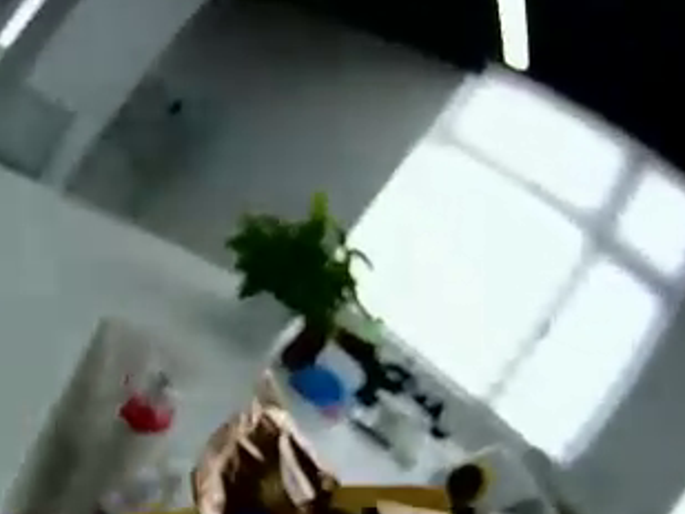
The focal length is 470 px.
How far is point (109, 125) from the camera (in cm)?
323.2
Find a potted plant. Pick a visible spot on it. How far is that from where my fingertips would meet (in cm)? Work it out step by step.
Where the fingertips would meet: at (271, 489), depth ≈ 12.4 cm
Potted plant: at (295, 262), depth ≈ 109.4 cm
Forward = object depth − fingertip depth = 109.4 − 12.4 = 97.0 cm
Right of the fingertips ≈ 3.8 cm
Down from the fingertips ≈ -15.7 cm
Distance = √(forward² + right² + down²) = √(97.0² + 3.8² + (-15.7)²) = 98.3 cm
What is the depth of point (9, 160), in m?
1.657
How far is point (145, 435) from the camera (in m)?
0.284
